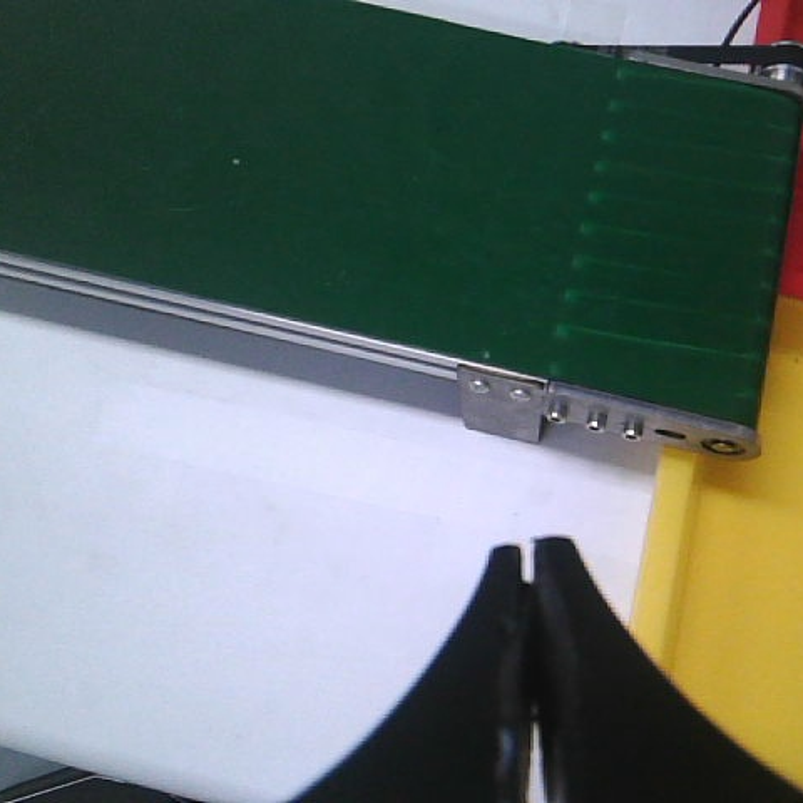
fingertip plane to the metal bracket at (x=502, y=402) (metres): 0.195
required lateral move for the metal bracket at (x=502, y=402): left
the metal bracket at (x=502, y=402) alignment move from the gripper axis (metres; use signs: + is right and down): -0.013, 0.047
